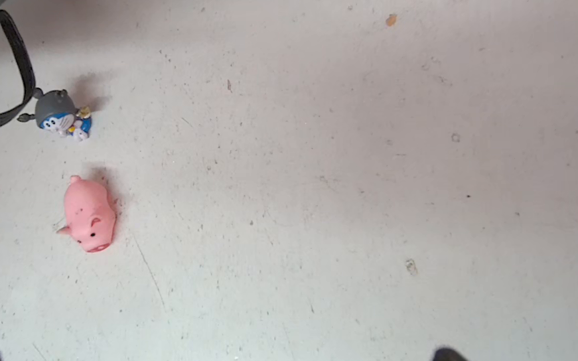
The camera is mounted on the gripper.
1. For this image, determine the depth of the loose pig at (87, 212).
Roughly 29.2 cm
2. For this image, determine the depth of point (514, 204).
Roughly 26.1 cm
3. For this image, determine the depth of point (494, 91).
Roughly 27.0 cm
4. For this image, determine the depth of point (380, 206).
Roughly 27.5 cm
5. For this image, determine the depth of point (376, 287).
Roughly 27.0 cm
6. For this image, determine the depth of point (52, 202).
Roughly 32.8 cm
